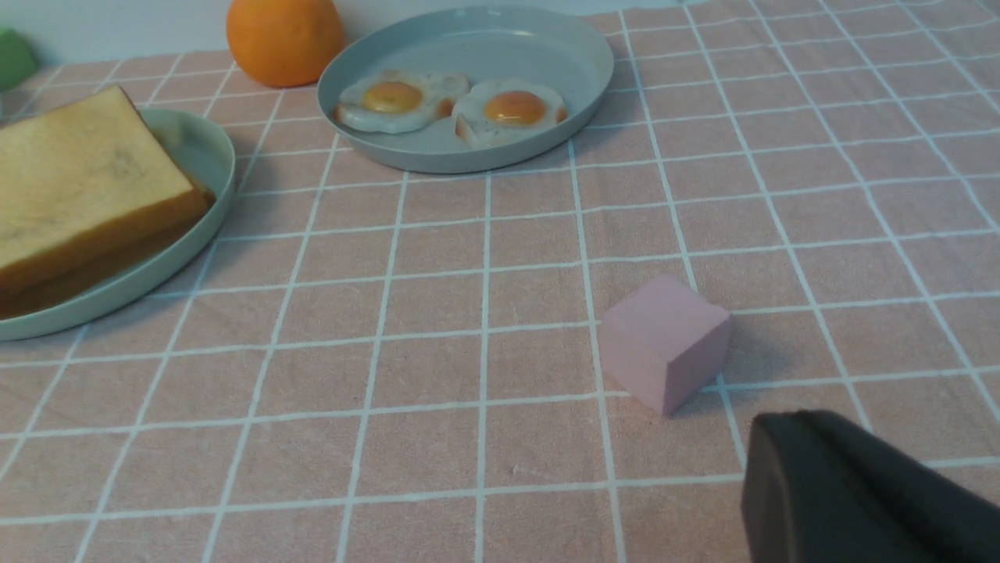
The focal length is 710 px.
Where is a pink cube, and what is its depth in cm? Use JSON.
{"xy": [664, 340], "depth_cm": 28.5}
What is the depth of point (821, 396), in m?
0.313
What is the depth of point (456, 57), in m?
0.571
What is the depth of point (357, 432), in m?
0.323
